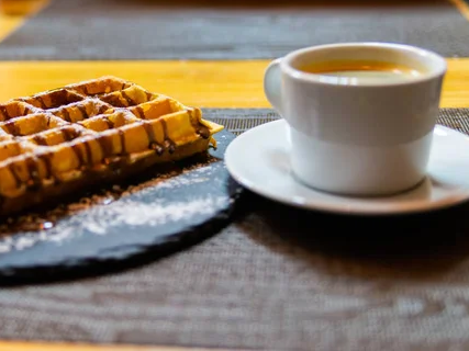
**Next: the white ceramic cup or the gray placemat located at (231, 24), which is closer to the camera?**
It's the white ceramic cup.

**What's the camera's distance to the white saucer?**
It's roughly 61.8 centimeters from the lens.

**what is distance of the coffee crema to the camera**
Somewhere near 65.8 centimeters.

**If you stretched a string from the cup handle located at (274, 83) straight to the gray placemat located at (231, 24), how long would it be?**
Roughly 54.0 centimeters.

**Find the depth of the cup handle.**
That's 65.5 centimeters.

**I want to know how far the spot at pixel (18, 262) is from the camera.**
About 58.6 centimeters from the camera.

**How far away does the spot at pixel (165, 189) sit from the point where this was shot?**
The camera is 65.9 centimeters from the spot at pixel (165, 189).

